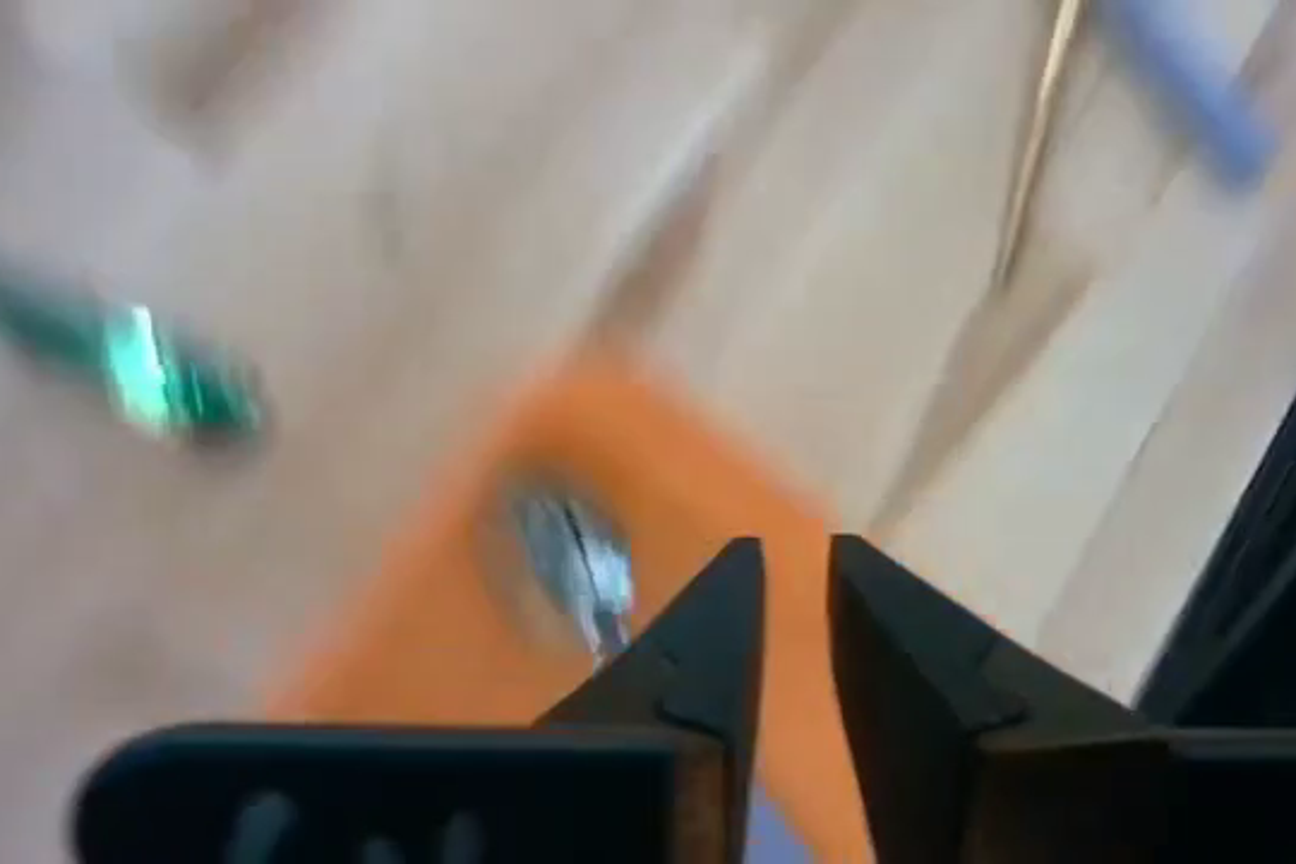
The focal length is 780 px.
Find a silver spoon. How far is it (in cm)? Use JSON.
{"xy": [572, 558], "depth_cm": 19.5}
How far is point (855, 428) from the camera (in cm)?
22.3
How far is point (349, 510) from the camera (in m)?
0.181
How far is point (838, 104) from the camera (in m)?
0.216
